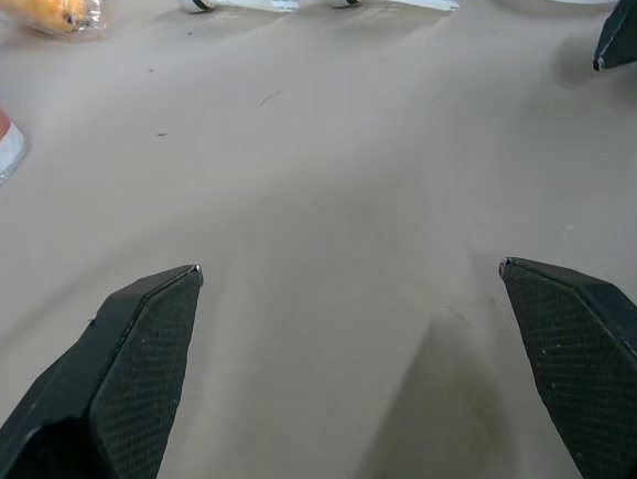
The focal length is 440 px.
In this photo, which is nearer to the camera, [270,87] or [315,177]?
[315,177]

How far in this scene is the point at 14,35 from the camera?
0.326m

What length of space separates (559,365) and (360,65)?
0.180 m

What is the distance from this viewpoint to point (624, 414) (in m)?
0.060

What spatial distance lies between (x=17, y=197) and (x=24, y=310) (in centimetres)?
7.3

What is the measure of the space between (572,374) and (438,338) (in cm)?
3.7

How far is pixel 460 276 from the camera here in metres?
0.118

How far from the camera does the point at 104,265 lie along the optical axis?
143mm

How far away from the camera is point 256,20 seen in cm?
29.1

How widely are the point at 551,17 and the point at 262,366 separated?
0.767 feet

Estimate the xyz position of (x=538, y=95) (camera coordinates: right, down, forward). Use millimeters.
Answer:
(90, -59, 175)

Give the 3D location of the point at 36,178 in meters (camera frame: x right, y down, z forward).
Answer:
(-0.124, -0.027, 0.192)

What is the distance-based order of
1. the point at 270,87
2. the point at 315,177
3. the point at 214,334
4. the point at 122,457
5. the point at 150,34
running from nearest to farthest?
the point at 122,457 < the point at 214,334 < the point at 315,177 < the point at 270,87 < the point at 150,34

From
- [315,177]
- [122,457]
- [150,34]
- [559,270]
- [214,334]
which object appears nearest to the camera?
[122,457]

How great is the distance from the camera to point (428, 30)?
23.7cm

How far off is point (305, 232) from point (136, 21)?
288 millimetres

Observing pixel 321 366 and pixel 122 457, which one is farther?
pixel 321 366

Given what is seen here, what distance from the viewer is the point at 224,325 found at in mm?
119

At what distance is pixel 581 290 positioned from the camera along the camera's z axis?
0.072 metres

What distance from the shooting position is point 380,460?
90 mm

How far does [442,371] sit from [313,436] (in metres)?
0.033

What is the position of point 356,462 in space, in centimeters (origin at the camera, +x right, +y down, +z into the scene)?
(0.8, 4.7, 9.0)

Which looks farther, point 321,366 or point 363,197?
point 363,197
